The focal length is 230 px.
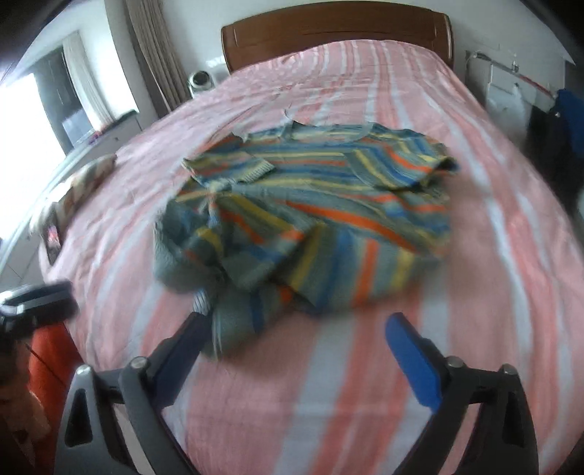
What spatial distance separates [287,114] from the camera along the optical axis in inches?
16.95

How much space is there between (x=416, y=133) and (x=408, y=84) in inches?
19.17

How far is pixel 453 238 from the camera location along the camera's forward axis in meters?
0.18

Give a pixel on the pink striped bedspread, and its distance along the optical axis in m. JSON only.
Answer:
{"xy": [383, 383], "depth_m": 0.124}

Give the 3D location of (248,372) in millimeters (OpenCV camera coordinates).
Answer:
(-34, 89, 142)

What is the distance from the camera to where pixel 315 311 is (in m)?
0.16

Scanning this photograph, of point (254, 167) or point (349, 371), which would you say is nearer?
point (349, 371)

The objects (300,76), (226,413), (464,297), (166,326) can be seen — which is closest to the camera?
(226,413)

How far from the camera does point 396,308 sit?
153mm

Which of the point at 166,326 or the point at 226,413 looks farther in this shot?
the point at 166,326

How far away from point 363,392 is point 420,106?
576 millimetres

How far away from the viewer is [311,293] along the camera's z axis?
0.17 metres

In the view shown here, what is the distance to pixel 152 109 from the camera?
1.79 m

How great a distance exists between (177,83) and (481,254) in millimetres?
2785

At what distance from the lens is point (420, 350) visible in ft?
0.25

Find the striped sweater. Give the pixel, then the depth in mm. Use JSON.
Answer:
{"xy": [310, 212], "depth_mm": 218}

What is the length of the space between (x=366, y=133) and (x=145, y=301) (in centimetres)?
39.2

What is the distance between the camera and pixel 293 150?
319 mm

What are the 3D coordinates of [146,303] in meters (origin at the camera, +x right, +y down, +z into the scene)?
(-0.153, 0.057, 0.190)
